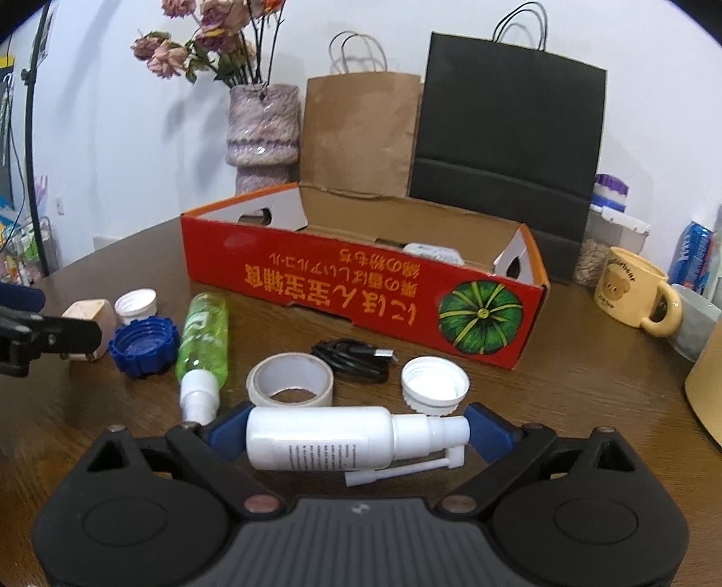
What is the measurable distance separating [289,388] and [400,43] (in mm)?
584

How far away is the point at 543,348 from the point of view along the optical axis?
0.892ft

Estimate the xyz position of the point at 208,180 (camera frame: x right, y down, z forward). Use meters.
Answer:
(-0.369, -0.349, 0.691)

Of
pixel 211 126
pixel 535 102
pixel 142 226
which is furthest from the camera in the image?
pixel 142 226

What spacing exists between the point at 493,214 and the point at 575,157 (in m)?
0.149

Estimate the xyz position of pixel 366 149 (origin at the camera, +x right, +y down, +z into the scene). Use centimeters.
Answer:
(0.6, -27.9, 47.7)

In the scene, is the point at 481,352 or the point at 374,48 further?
the point at 374,48

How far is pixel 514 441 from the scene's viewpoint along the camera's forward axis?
92 mm

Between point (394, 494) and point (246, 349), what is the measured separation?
15.1cm

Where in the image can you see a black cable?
(352, 358)

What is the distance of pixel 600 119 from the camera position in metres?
0.294

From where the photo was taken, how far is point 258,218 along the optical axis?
0.402m

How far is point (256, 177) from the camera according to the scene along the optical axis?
52.6 centimetres

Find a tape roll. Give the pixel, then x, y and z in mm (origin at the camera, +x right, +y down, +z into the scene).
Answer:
(291,377), at (-42, 30, 195)

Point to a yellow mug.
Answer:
[634, 291]

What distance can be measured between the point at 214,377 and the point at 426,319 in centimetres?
15.2

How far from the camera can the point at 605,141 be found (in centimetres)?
38.6

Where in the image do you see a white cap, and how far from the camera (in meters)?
(435,384), 0.199 meters

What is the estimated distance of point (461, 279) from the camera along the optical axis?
0.717 ft

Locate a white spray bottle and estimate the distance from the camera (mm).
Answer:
[320,438], 114 mm

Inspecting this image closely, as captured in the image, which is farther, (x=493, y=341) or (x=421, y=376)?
(x=493, y=341)

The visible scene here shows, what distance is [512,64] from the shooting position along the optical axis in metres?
0.312
